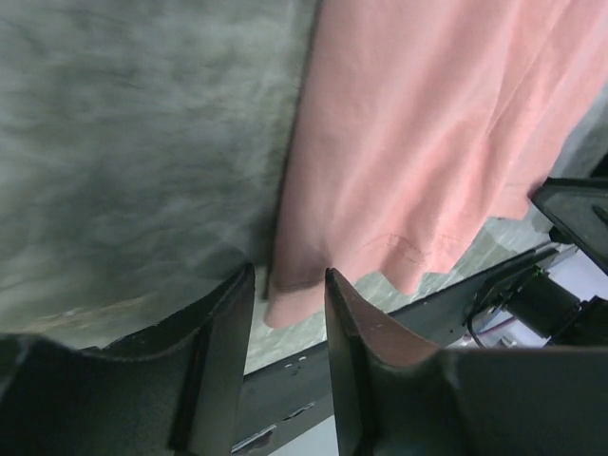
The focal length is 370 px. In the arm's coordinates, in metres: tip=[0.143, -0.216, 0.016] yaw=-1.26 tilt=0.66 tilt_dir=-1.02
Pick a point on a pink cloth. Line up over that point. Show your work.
Pink cloth: at (442, 104)
Going straight down, the gripper lands at: (285, 271)
Gap right in the picture ≈ 0.072 m
Gap up in the picture ≈ 0.054 m
Picture right, in the arm's axes = (cos(yaw), sin(yaw)) = (cos(-1.26), sin(-1.26)) = (0.306, -0.952)
Picture up, in the arm's axes = (-sin(yaw), cos(yaw)) = (0.952, 0.306)
Move = gap right × picture right + gap up × picture up = 0.072 × (0.306, -0.952) + 0.054 × (0.952, 0.306) = (0.073, -0.052) m
New position = tip + move = (0.143, -0.216) + (0.073, -0.052) = (0.216, -0.268) m
Distance to move = √(0.073² + (-0.052)²) = 0.090 m
Lined up before moving (within 0.02 m)? 0.090 ≥ 0.02, so no
